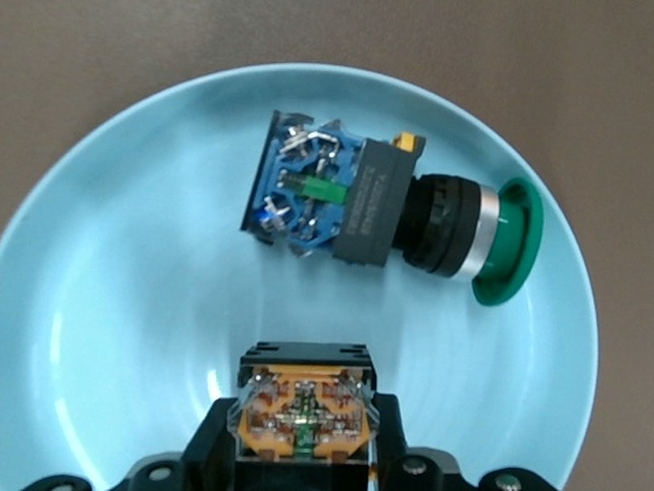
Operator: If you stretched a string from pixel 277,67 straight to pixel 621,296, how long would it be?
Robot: 0.142 m
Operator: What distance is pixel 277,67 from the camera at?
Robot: 0.140 m
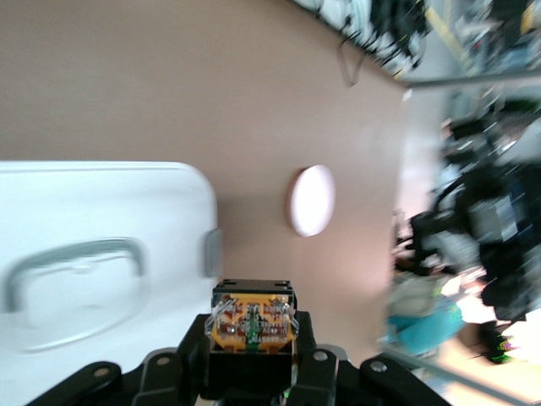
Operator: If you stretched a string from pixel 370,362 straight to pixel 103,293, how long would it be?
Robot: 0.306 m
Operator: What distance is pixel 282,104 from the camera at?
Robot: 0.763 m
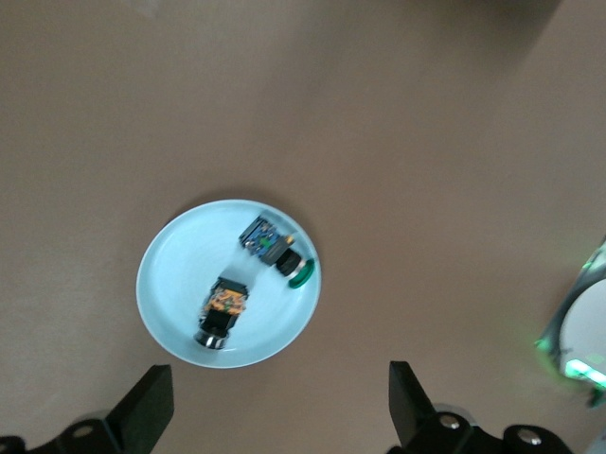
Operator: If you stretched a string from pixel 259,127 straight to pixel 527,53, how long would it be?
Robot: 0.323 m
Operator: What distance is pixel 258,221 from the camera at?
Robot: 0.368 m
